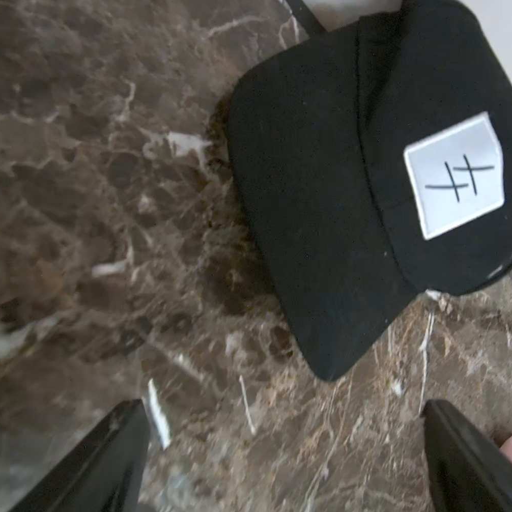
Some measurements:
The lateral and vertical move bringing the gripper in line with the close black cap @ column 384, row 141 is 5.1cm to the right and 4.4cm up.
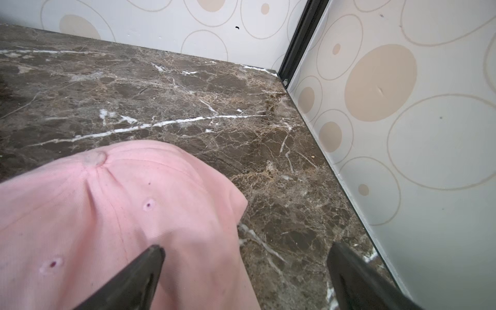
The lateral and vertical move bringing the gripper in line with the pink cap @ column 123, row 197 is 8.5cm to the left and 1.1cm up.
